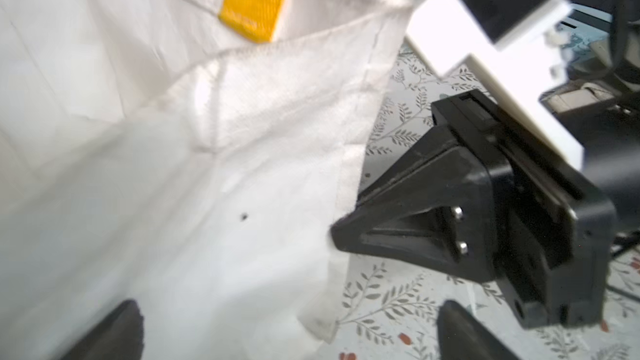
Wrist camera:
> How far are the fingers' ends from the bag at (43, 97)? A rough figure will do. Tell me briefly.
Distance from the fingertips to the bag at (43, 97): 25 cm.
